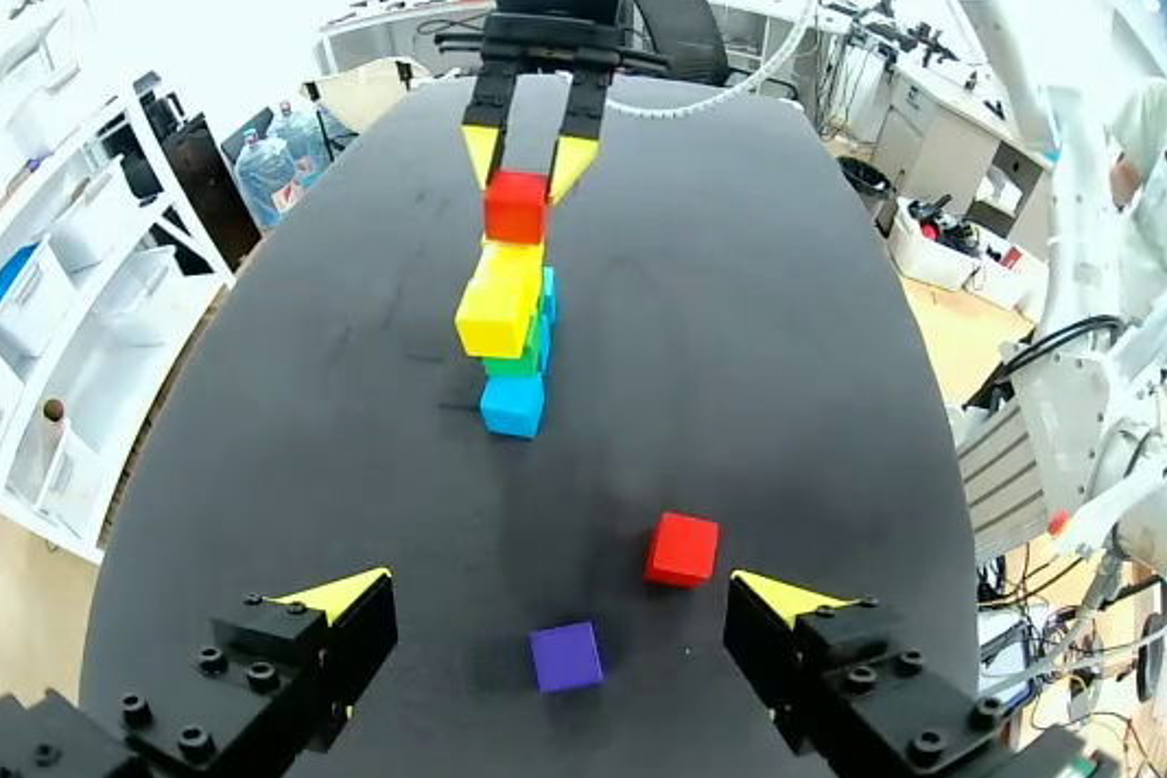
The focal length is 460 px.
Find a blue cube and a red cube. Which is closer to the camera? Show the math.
Blue cube: at (510, 405), depth ≈ 26.4 cm
Red cube: at (685, 540), depth ≈ 21.8 cm
Compare the depths: 21.8 < 26.4
Answer: red cube
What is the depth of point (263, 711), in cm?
4.5
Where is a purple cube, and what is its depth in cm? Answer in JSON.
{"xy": [564, 652], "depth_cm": 19.2}
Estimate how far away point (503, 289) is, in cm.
22.9
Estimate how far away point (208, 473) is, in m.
0.276
